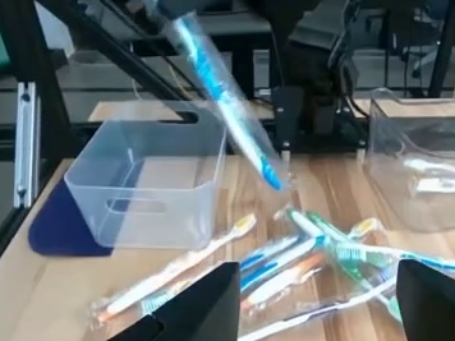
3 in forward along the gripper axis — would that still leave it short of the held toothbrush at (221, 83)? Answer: yes
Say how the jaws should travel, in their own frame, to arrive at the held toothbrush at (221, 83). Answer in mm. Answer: 52 left; 35 up; 171 forward
